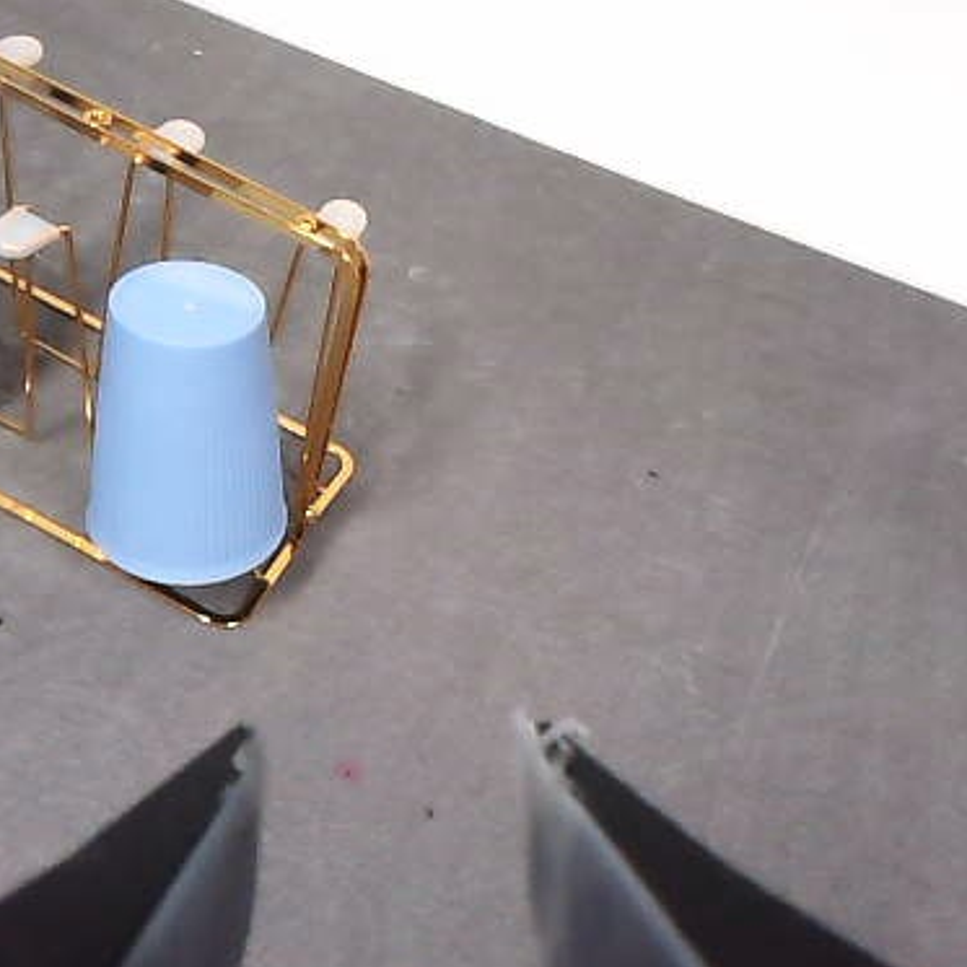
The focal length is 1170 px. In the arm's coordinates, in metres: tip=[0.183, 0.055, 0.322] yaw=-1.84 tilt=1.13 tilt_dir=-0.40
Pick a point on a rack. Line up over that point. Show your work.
Rack: at (226, 172)
Going straight down, the gripper lands: below the picture
Offset right in the picture ≈ -0.036 m
Offset up in the picture ≈ 0.308 m
Picture right, in the arm's axes = (cos(yaw), sin(yaw)) = (cos(-1.84), sin(-1.84)) = (-0.266, -0.964)
Picture up, in the arm's axes = (-sin(yaw), cos(yaw)) = (0.964, -0.266)
Move = offset right * picture right + offset up * picture up = -0.036 * (-0.266, -0.964) + 0.308 * (0.964, -0.266) = (0.306, -0.047) m
Target = tip + move = (0.183, 0.055) + (0.306, -0.047) = (0.489, 0.008) m
Distance to move = sqrt(0.306^2 + (-0.047)^2) = 0.310 m
Lined up before moving (within 0.02 m)? 0.310 >= 0.02, so no
